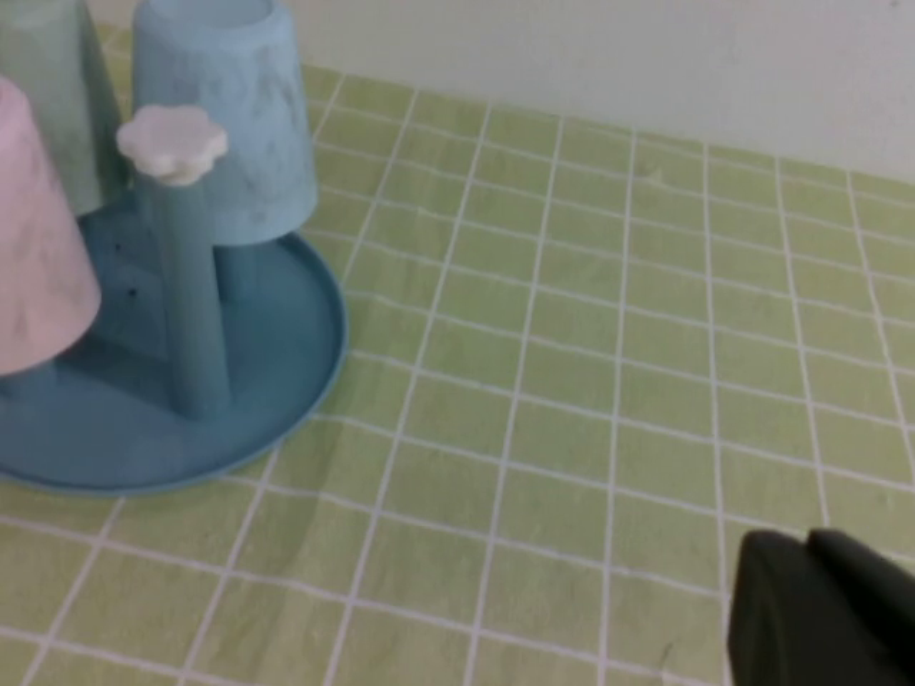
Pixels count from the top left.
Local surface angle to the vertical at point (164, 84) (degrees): 10
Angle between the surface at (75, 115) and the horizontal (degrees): 85
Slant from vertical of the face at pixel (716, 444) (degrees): 90
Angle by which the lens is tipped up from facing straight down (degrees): 44
